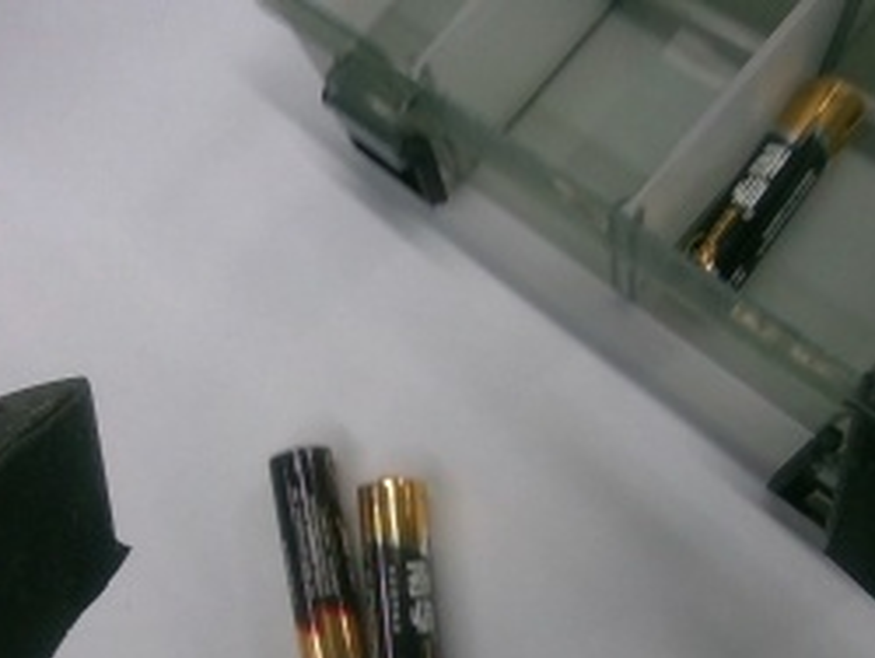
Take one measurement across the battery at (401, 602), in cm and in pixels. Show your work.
Real span ≈ 1.3 cm
Edges: (368, 606), (431, 600)
Apparent span = √((431 − 368)² + (606 − 600)²) = 63 px
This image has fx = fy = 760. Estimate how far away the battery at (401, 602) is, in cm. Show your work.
Distance from the camera = focal length × real span / apparent span = 760 × 1.3 / 63 = 15.7 cm
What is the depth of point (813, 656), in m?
0.142
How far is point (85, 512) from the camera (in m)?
0.084
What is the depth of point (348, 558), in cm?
15.8
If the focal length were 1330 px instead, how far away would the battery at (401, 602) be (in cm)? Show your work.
Distance from the camera = focal length × real span / apparent span = 1330 × 1.3 / 63 = 27.4 cm
